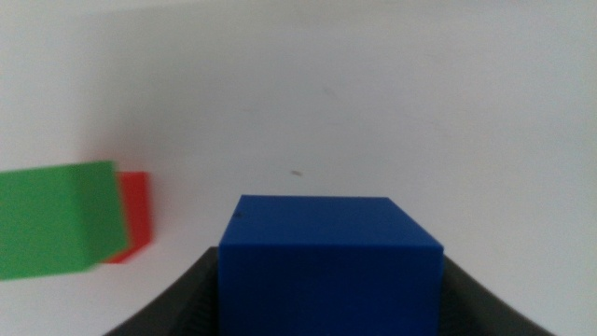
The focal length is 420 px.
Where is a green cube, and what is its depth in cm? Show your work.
Location: (62, 231)
Endpoints: (54, 167), (65, 272)
Apparent span = √((65 - 54)² + (272 - 167)²) = 106 px
True span ≈ 4.5 cm
Distance from the camera = focal length × true span / apparent span = 420 × 4.5 / 106 = 17.8 cm
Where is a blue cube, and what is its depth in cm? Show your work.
Location: (332, 260)
Endpoints: (219, 266), (442, 266)
Apparent span = 442 - 219 = 223 px
True span ≈ 5.5 cm
Distance from the camera = focal length × true span / apparent span = 420 × 5.5 / 223 = 10.4 cm
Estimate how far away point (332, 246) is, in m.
0.103
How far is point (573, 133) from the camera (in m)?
0.287
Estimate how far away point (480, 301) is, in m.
0.088
